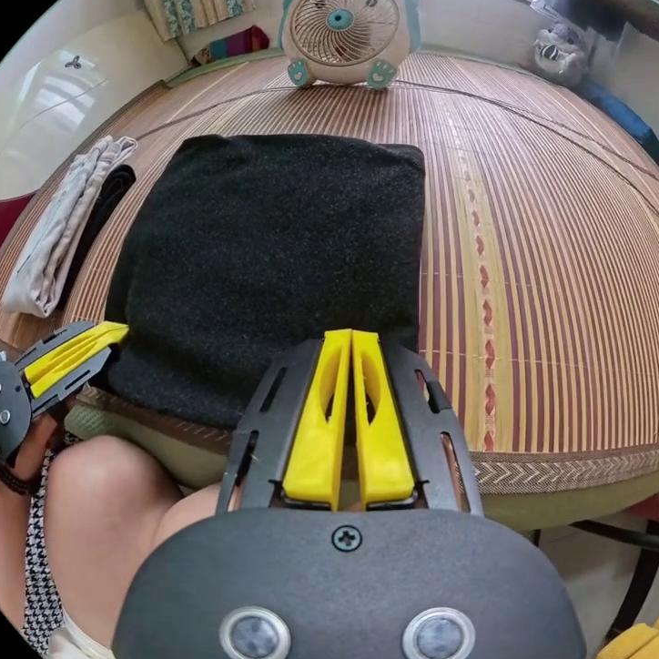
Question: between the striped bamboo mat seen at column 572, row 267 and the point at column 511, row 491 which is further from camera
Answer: the striped bamboo mat seen at column 572, row 267

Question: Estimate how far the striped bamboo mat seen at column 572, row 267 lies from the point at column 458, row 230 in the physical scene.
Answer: 15.7 cm

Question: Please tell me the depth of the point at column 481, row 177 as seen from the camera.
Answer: 29.2 cm

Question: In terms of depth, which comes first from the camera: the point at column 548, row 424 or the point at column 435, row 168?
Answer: the point at column 548, row 424

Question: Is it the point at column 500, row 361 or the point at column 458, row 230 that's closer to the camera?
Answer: the point at column 500, row 361

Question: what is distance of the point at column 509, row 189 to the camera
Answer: 27.7 cm

